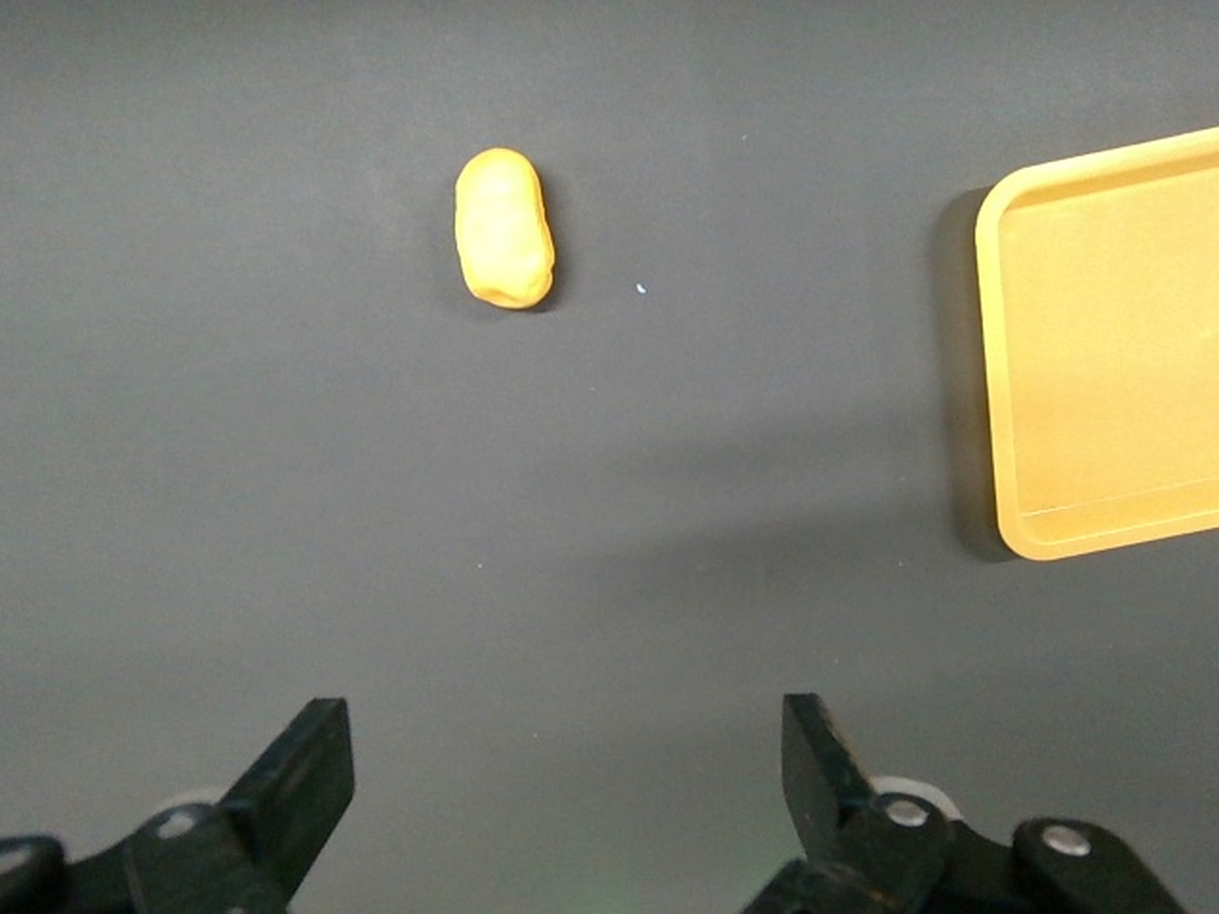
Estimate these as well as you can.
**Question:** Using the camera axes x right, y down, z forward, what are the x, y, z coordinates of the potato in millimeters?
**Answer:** [-65, -128, 437]

